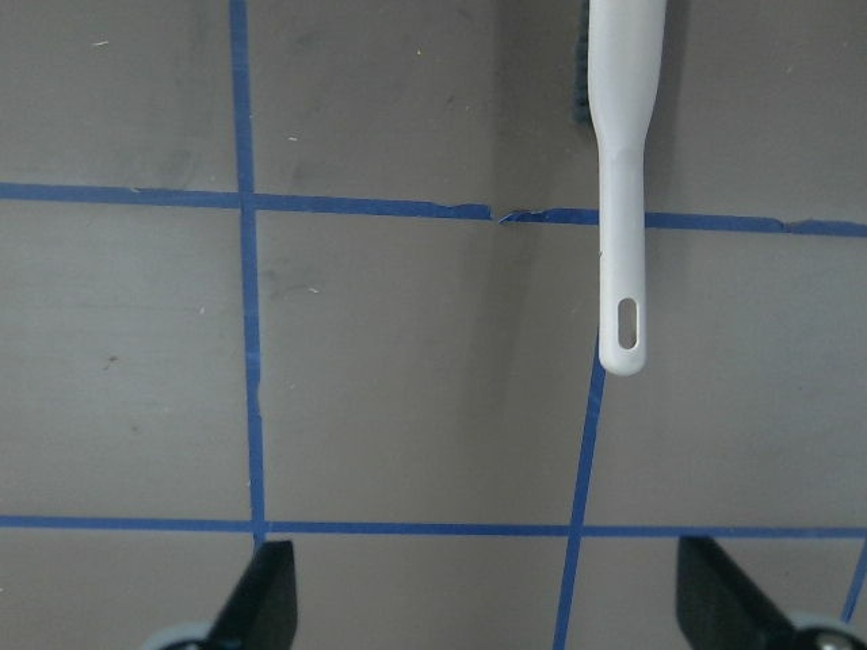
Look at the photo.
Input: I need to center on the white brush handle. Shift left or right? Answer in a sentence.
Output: In this image, the white brush handle sits on the gripper's right.
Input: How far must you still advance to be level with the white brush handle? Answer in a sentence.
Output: For the fingertips to be even with the white brush handle, the arm must advance 0.183 m.
